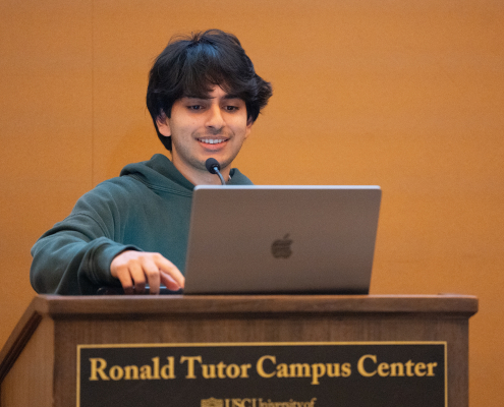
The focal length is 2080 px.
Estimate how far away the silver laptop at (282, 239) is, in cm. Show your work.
Edge pixels: (187, 241), (375, 241)
True span across the line of sight ≈ 33.6 cm
Apparent span = 375 - 187 = 188 px
Depth = focal length * true span / apparent span = 2080 * 33.6 / 188 = 371.7 cm
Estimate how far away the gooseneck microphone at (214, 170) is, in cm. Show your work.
Edge pixels: (205, 163), (225, 183)
True span across the line of sight ≈ 6.4 cm
Apparent span = sqrt((225 - 205)^2 + (183 - 163)^2) = 28 px
Depth = focal length * true span / apparent span = 2080 * 6.4 / 28 = 475.4 cm
